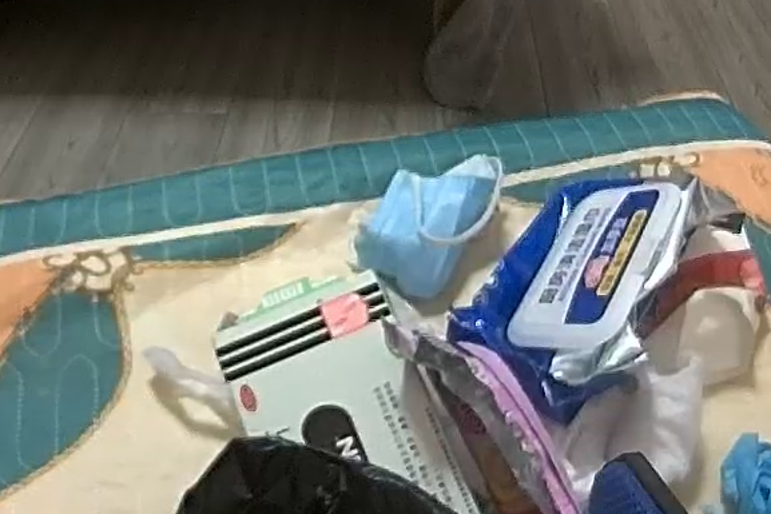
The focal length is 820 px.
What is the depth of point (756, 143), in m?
0.450
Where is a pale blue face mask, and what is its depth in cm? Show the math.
Location: (421, 226)
Opposite edges: (388, 187), (470, 239)
Span in pixels = √((470 − 388)² + (239 − 187)²) = 97 px
Real span ≈ 4.9 cm
Depth = focal length × real span ÷ span in pixels = 820 × 4.9 ÷ 97 = 41.4 cm
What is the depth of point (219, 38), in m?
1.035
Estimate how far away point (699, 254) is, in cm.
37.0
